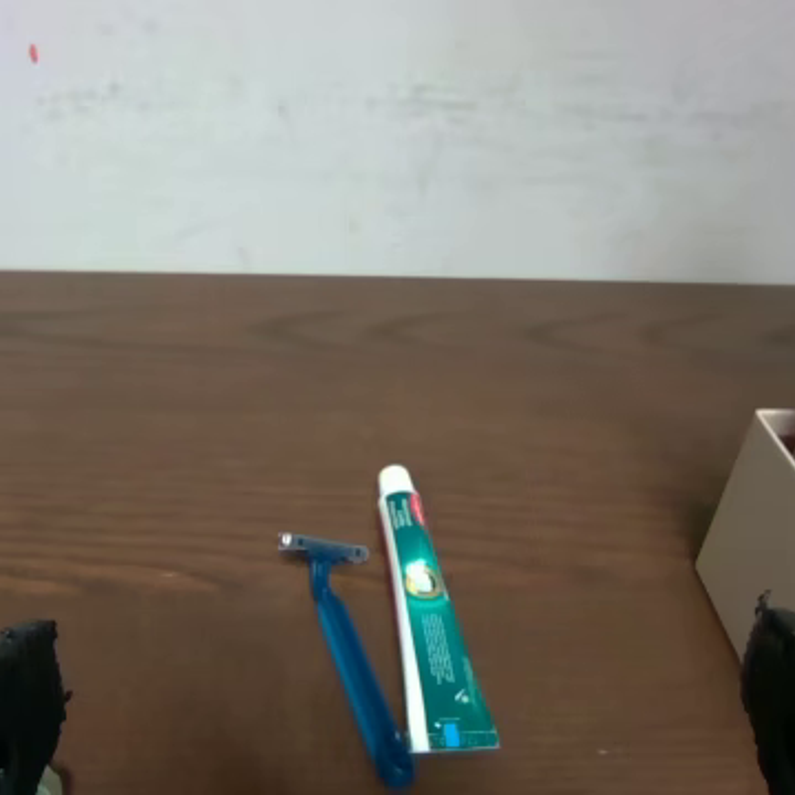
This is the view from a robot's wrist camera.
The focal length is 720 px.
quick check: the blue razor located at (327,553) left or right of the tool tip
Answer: left
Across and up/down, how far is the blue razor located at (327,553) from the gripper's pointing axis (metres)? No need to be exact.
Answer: left by 0.03, then down by 0.14
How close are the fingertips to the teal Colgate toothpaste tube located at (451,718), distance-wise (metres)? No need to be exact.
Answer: 0.19
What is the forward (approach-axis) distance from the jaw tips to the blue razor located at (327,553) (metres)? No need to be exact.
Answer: 0.20
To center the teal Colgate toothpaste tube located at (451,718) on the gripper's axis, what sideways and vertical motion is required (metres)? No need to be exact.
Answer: right by 0.02, then down by 0.15
